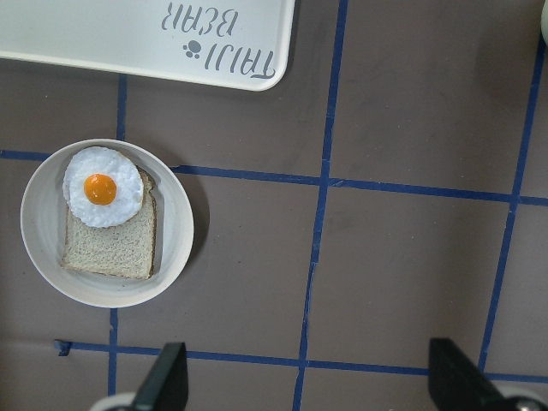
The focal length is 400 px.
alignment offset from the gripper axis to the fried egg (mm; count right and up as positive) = (-207, +52)
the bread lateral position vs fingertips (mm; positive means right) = -195
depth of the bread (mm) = 470
